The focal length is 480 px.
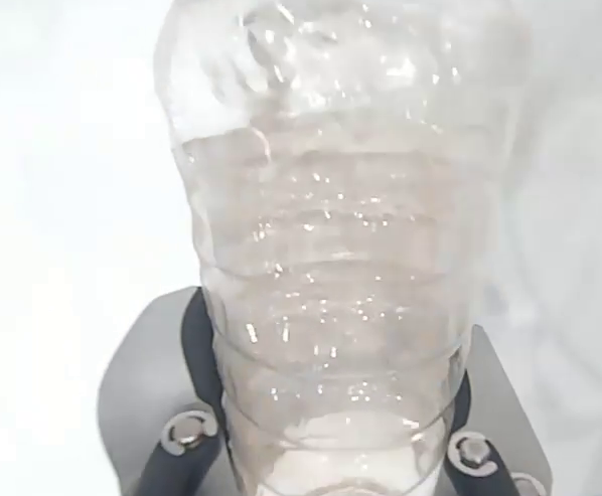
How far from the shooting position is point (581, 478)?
0.198 metres

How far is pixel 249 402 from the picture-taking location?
97 millimetres

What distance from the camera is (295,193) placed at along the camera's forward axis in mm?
86

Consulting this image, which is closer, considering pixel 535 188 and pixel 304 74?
pixel 304 74

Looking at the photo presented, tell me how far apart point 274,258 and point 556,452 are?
0.183m

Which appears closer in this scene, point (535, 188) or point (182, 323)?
point (182, 323)

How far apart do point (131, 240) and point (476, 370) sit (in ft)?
0.456

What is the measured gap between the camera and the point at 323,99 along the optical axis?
8.2cm

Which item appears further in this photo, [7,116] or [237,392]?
[7,116]

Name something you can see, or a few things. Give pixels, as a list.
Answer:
- clear plastic bottle (335, 204)

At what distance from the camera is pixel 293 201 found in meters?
0.086

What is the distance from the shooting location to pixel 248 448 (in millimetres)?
99

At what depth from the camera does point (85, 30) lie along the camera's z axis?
0.175m

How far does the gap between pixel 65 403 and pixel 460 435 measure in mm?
191

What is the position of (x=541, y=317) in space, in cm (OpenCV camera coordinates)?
(9.5, 2.6, 18.2)

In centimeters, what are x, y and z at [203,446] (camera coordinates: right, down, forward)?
(-1.8, 3.6, 8.5)

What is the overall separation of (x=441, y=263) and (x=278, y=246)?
30 mm

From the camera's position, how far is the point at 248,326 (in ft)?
0.306
